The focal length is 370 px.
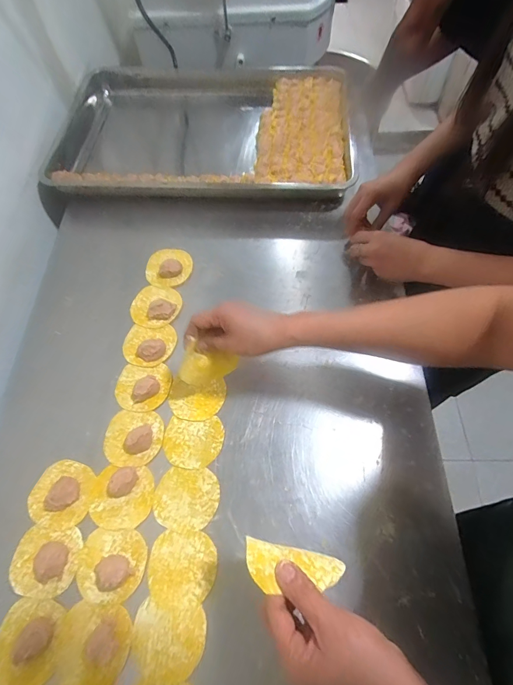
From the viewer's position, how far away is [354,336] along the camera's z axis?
1.313 feet

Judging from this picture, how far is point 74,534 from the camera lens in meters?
0.450

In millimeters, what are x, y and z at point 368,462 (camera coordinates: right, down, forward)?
(145, 156, 475)

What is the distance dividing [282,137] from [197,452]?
62.8 cm

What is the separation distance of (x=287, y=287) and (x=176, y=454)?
12.41 inches

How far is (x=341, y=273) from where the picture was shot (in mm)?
618

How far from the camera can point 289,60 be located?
1.006 metres

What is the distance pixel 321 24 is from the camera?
95.8 cm

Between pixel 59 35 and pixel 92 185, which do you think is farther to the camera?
pixel 59 35

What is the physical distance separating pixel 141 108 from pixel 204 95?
0.519 feet

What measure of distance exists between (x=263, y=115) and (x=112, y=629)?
0.895m

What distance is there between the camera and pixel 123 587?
1.383 feet

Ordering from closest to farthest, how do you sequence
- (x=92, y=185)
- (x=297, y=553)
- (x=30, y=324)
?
(x=297, y=553)
(x=30, y=324)
(x=92, y=185)

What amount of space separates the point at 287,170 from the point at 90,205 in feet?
1.252

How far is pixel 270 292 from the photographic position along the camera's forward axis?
62.0 centimetres

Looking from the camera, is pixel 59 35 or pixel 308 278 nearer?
pixel 308 278

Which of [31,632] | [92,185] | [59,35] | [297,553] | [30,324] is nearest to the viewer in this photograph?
[297,553]

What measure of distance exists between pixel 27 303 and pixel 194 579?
521mm

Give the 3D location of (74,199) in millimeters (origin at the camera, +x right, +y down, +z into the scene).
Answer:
(-346, -272, 697)

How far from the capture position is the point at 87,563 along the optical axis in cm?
43.4

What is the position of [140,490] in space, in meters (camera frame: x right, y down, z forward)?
(-0.149, 0.190, 0.471)

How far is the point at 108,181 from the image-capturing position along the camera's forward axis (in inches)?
27.29

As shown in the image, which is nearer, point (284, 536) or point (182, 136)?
point (284, 536)
